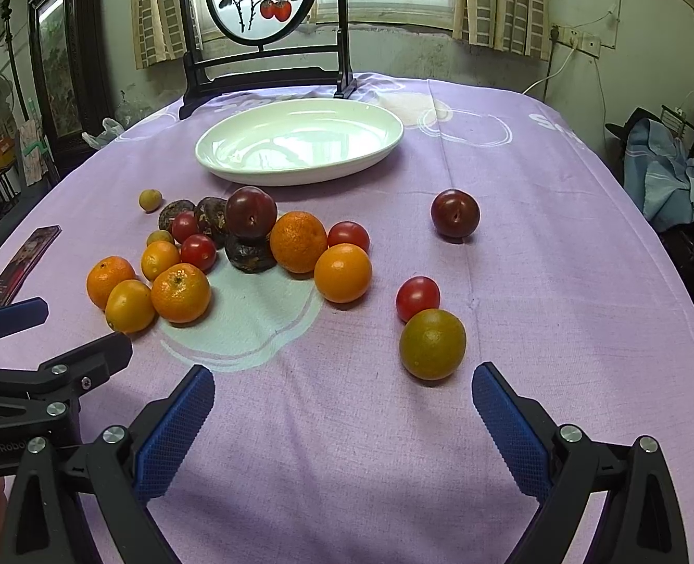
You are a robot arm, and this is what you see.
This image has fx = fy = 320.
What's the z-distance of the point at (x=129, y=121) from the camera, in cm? That's 120.4 cm.
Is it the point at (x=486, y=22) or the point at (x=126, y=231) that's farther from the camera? Looks like the point at (x=486, y=22).
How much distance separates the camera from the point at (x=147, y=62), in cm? 84.9 cm or so.
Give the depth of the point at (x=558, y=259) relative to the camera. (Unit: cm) Maybe 23.4 cm.
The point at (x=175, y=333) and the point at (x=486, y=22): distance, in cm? I'd say 106.0 cm.
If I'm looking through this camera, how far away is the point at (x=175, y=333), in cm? About 19.9 cm.
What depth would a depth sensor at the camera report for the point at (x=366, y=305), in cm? Somewhere near 21.4 cm.
